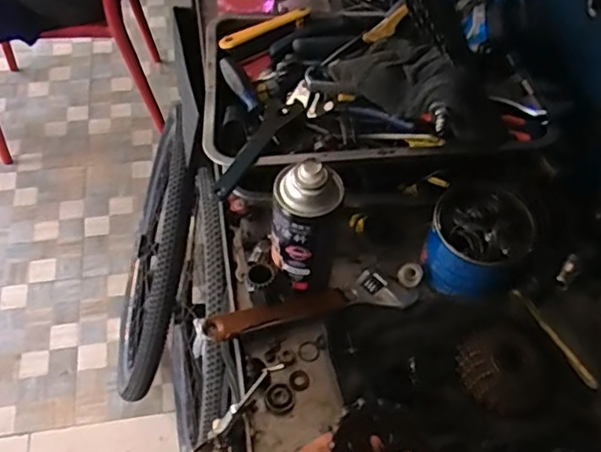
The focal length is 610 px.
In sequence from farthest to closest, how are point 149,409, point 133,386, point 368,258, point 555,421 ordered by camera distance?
point 149,409
point 133,386
point 368,258
point 555,421

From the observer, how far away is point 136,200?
1.835 m

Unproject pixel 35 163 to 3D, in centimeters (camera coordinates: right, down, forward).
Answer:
(-81.4, -19.3, 188.7)

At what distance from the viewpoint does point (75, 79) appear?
2.142 m

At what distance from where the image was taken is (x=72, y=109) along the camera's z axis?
2.066 m

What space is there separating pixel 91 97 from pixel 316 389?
68.37 inches

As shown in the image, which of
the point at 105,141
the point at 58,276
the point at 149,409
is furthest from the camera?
the point at 105,141

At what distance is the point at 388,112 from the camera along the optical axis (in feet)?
2.223

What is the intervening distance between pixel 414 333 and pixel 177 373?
0.967 m

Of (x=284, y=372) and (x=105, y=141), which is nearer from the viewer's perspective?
(x=284, y=372)

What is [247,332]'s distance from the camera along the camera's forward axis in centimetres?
61.8

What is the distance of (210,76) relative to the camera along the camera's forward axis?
74.3 cm

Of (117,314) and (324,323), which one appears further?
(117,314)

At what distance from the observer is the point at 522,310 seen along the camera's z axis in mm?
646

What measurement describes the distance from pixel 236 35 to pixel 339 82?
0.585ft

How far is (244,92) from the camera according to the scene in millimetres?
711

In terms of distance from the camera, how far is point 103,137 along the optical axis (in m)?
1.984

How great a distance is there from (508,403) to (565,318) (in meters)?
0.133

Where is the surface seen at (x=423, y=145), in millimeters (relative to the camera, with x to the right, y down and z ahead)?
(135, -89, 675)

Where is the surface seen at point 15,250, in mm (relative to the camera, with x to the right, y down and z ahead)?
(-798, 68, 1719)

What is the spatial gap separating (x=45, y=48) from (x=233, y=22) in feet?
5.308

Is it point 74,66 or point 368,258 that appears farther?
point 74,66

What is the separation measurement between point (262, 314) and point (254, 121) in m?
0.228
